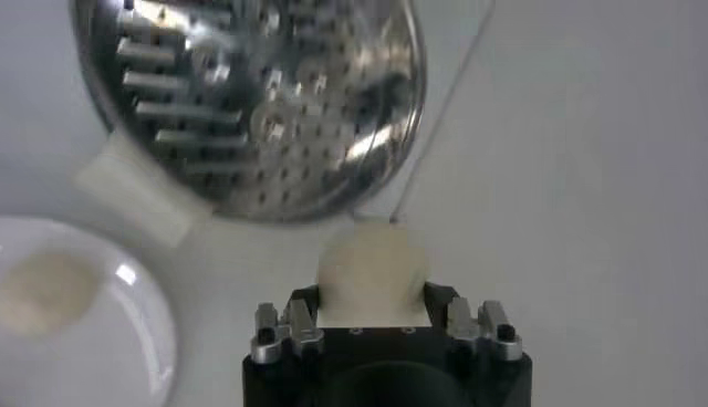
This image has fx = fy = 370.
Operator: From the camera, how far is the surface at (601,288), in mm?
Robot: 932 millimetres.
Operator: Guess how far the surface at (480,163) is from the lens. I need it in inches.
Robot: 28.6 inches.
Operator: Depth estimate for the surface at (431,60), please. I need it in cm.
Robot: 67.4 centimetres.
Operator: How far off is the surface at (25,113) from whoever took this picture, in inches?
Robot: 14.7 inches.
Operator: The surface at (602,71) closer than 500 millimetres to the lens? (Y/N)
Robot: N.
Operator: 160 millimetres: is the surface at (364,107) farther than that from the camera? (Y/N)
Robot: Y.
